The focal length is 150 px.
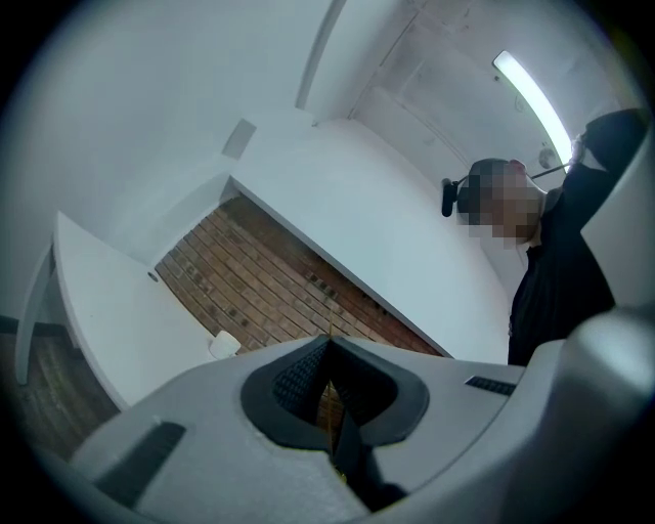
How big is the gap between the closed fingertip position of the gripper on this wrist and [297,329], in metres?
0.71

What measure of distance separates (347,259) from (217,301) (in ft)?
2.26

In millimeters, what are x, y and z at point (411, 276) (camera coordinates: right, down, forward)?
(550, 104, 931)

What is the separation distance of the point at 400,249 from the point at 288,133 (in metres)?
1.13

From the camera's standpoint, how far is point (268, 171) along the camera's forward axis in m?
0.82

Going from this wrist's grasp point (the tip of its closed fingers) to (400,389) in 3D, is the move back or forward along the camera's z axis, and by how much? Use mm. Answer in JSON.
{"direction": "back", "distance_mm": 67}

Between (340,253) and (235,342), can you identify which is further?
(340,253)

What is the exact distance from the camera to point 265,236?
0.84 meters

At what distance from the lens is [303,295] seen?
0.81 m

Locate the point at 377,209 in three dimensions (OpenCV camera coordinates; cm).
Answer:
(34.9, -36.3, 102.7)

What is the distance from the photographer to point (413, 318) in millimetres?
831

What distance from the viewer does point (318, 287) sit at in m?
0.85

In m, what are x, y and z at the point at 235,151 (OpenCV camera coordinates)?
(-0.519, -0.620, 0.695)

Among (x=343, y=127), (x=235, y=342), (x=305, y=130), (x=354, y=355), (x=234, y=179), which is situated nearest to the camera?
(x=354, y=355)

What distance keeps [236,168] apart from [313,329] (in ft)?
3.29

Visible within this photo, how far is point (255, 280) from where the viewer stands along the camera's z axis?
0.75 metres

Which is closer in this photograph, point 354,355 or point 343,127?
point 354,355

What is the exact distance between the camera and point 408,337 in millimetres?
947

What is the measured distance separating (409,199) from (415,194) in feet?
0.48

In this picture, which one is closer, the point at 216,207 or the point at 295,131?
the point at 216,207

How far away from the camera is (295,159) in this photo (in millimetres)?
928

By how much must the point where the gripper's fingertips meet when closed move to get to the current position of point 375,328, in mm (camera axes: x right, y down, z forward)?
(286, 361, 777)

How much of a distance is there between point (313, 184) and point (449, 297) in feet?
4.29

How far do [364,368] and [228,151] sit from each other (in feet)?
3.62

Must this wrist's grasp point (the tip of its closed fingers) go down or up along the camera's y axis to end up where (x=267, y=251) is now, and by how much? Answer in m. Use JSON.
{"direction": "up", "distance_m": 0.107}

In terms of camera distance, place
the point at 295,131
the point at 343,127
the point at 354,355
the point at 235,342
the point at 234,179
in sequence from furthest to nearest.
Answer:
1. the point at 343,127
2. the point at 295,131
3. the point at 234,179
4. the point at 235,342
5. the point at 354,355

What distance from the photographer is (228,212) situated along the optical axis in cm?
81.1
